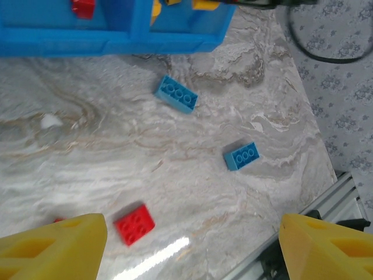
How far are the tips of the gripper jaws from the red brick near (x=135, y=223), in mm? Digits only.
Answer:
212
